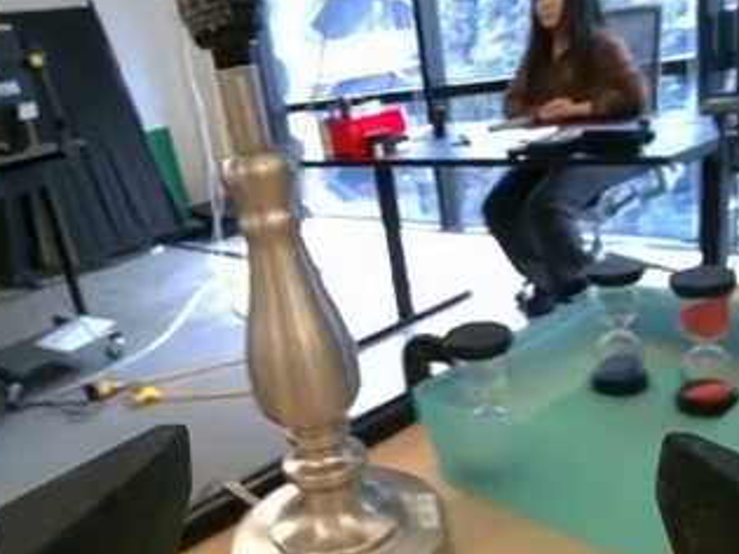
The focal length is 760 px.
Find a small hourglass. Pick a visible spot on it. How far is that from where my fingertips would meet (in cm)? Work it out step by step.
Where the fingertips would meet: pixel (419, 462), depth ~ 11.0 cm
Small hourglass: pixel (704, 285), depth ~ 52.8 cm
Forward = object depth - fingertip depth = 52.8 - 11.0 = 41.8 cm
Right of the fingertips ~ 23.8 cm
Down from the fingertips ~ -5.0 cm
Distance = sqrt(forward**2 + right**2 + down**2) = sqrt(41.8**2 + 23.8**2 + (-5.0)**2) = 48.4 cm
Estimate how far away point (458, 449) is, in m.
0.501
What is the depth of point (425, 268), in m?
3.808
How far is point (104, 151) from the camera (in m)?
4.836
